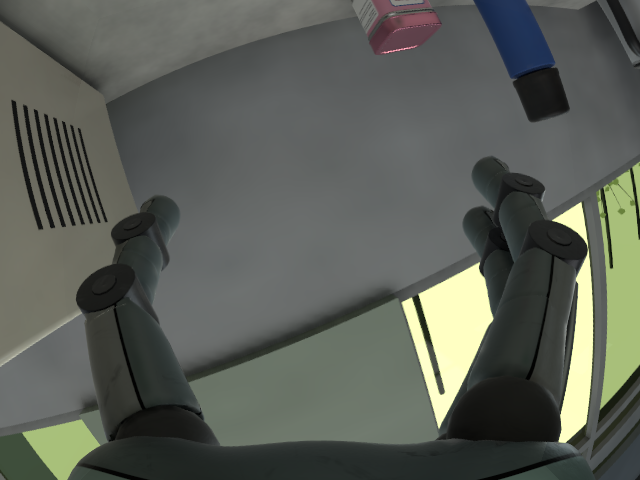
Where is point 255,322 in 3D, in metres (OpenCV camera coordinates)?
(-0.117, 0.150, 0.574)

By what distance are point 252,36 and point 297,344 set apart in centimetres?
51.4

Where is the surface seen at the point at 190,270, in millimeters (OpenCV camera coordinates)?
(-229, 54, 546)

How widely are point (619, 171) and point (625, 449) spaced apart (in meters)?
1.652

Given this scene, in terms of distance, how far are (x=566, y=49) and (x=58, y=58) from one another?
1.149m

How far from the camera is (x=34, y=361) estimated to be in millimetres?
497

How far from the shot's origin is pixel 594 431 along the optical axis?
0.884 metres

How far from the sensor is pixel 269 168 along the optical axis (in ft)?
1.815

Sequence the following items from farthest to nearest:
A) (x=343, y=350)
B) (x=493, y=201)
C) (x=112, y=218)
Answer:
(x=343, y=350), (x=112, y=218), (x=493, y=201)

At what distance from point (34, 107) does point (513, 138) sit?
32.52 inches

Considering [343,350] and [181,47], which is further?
[343,350]

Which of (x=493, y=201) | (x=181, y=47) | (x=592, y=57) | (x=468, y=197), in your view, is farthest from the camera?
(x=592, y=57)

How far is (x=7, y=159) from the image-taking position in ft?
0.477

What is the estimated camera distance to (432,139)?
59.9cm

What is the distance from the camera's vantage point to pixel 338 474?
0.095 ft

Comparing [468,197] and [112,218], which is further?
[468,197]

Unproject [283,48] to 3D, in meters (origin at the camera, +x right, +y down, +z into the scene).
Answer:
(-0.068, -0.356, 0.534)

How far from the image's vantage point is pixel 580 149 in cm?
67.9

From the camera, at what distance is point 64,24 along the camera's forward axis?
0.200 meters

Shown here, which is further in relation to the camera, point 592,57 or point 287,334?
point 592,57

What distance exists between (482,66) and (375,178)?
1.268 ft

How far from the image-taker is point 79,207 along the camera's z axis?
23.6 centimetres

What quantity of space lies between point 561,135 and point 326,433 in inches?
35.95
